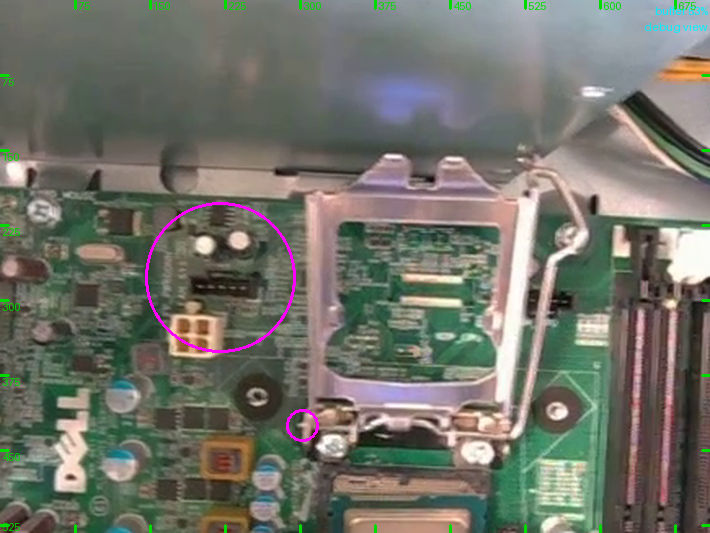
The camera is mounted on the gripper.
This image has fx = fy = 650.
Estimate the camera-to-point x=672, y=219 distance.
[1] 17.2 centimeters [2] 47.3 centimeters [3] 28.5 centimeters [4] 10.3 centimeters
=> [1] 17.2 centimeters
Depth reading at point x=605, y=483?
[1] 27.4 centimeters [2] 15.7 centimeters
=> [2] 15.7 centimeters
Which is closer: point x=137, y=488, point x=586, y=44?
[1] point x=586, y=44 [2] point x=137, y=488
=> [1] point x=586, y=44
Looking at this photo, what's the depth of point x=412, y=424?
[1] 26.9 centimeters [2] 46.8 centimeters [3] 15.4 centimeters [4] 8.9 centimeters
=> [3] 15.4 centimeters
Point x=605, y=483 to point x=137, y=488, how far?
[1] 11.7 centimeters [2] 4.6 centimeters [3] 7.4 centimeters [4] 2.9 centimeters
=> [1] 11.7 centimeters
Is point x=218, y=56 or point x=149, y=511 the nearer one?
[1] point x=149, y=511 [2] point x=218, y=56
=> [2] point x=218, y=56
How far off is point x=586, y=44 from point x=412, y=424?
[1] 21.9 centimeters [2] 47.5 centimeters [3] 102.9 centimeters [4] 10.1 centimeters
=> [4] 10.1 centimeters
